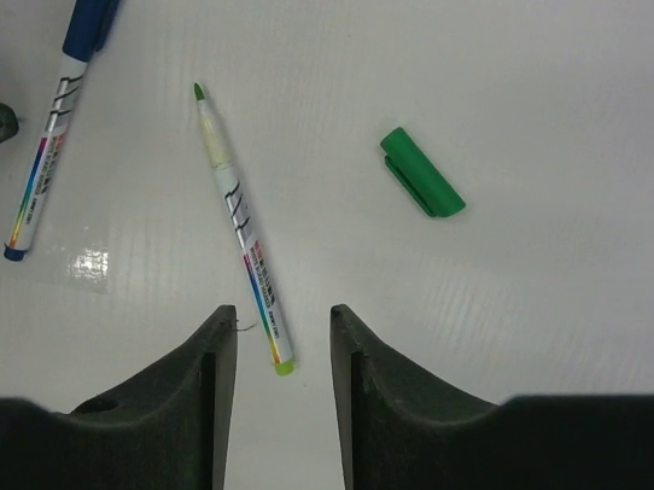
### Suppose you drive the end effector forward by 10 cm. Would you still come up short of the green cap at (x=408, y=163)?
No.

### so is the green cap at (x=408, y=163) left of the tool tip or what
No.

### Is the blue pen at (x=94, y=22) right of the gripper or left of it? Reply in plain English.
The side of the gripper that the blue pen at (x=94, y=22) is on is the left.

